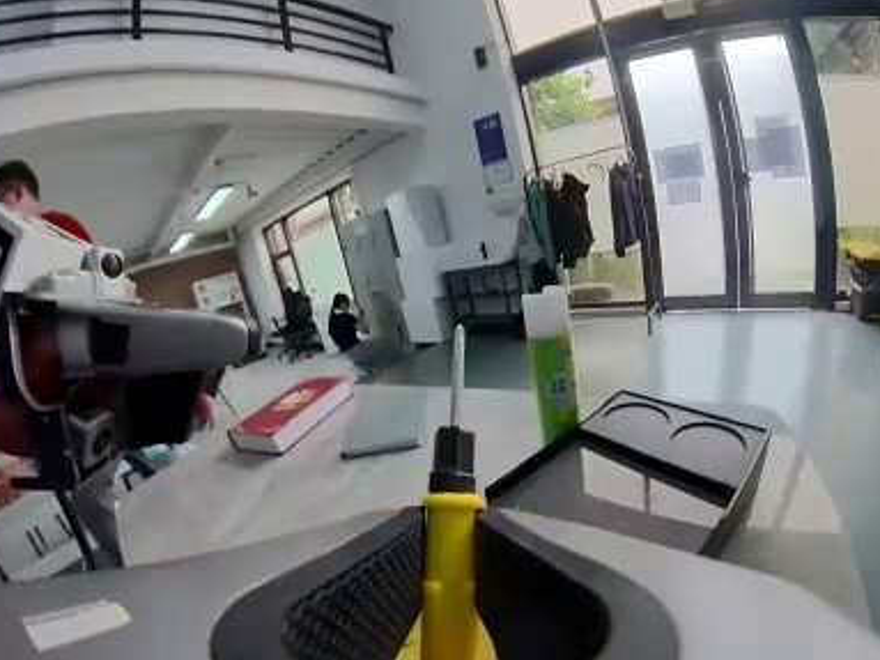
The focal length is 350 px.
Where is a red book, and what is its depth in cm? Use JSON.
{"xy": [290, 417], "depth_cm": 69.6}
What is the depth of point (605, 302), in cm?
345.4
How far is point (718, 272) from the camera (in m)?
2.664
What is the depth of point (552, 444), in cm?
38.2
